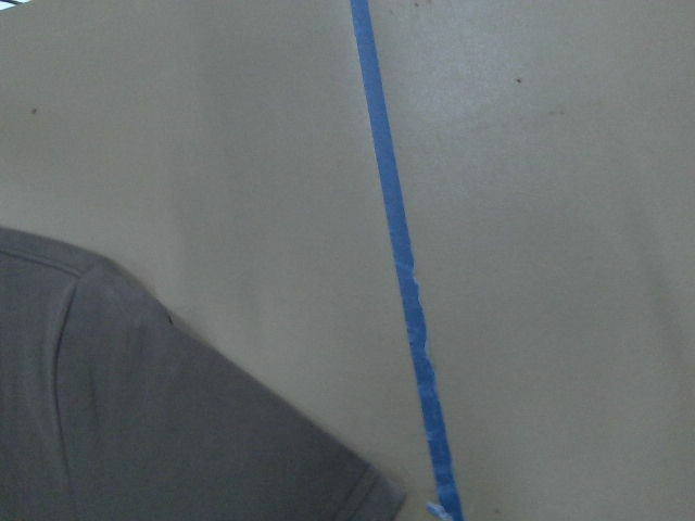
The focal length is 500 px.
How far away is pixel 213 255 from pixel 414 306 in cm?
11.6

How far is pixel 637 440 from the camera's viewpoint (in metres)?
0.233

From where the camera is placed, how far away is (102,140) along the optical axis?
0.307 meters

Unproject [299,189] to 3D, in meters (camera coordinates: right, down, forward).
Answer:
(-0.028, -0.039, 0.280)

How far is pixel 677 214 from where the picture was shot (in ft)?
0.795

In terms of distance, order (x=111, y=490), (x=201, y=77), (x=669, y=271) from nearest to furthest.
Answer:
(x=669, y=271) → (x=111, y=490) → (x=201, y=77)

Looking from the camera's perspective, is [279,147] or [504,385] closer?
[504,385]

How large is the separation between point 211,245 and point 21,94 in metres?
0.171

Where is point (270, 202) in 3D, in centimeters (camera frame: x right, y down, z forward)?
(-4.4, -3.2, 28.2)

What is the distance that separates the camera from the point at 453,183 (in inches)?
10.40

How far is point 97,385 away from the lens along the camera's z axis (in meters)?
0.281

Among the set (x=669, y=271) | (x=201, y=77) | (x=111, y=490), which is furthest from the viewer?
(x=201, y=77)

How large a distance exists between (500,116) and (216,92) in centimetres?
16.3

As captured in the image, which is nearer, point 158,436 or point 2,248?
point 158,436

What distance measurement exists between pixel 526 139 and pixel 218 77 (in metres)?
0.179

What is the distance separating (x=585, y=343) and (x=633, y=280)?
1.50 inches

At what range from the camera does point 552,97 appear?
0.855 feet

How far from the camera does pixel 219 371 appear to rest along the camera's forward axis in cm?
27.3

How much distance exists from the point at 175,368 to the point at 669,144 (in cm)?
28.2

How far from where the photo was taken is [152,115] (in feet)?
0.994

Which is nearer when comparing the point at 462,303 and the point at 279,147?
the point at 462,303

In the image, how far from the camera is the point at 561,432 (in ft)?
0.784

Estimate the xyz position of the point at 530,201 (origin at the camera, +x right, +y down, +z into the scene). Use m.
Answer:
(0.092, -0.029, 0.256)
